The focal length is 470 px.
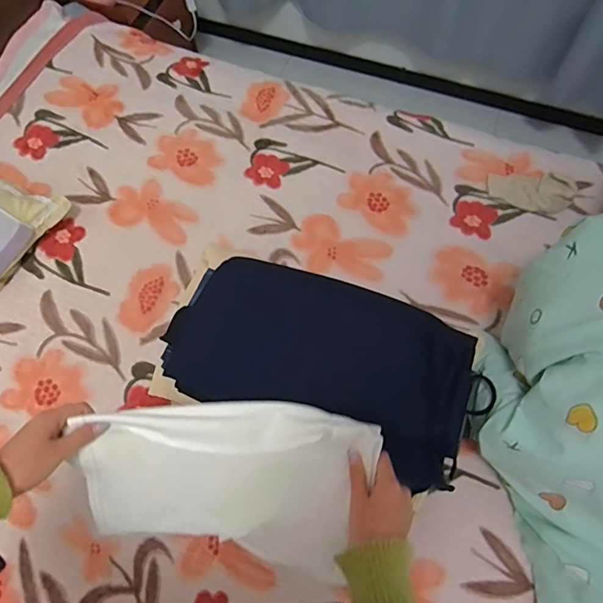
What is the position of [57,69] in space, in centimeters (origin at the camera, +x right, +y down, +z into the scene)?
(-60.8, -57.6, 116.3)

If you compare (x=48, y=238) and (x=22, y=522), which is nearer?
(x=22, y=522)

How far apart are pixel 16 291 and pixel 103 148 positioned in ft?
1.241

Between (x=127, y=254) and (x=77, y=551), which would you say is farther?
(x=127, y=254)

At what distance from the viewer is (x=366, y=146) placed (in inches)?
42.32

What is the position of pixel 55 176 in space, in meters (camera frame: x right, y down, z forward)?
(-0.553, -0.281, 1.053)

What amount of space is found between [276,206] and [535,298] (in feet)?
1.891

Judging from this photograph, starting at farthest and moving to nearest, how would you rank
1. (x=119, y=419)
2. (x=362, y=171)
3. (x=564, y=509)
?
1. (x=362, y=171)
2. (x=564, y=509)
3. (x=119, y=419)

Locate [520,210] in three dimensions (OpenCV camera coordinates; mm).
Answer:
(462, -192, 988)

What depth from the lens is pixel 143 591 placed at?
735 mm

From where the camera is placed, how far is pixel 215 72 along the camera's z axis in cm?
120.3

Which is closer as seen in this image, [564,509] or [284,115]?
[564,509]

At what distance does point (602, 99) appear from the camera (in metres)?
1.275

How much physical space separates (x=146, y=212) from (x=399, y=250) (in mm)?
549

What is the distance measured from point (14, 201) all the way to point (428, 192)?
0.846m

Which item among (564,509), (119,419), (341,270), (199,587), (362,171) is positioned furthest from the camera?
(362,171)

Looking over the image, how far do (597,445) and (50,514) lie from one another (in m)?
0.816

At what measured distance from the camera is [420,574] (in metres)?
0.742

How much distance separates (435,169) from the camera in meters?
1.054

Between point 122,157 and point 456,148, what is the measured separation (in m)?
0.762

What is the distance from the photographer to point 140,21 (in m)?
1.389

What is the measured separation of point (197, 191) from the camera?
103.2 cm

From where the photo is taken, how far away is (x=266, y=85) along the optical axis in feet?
3.829
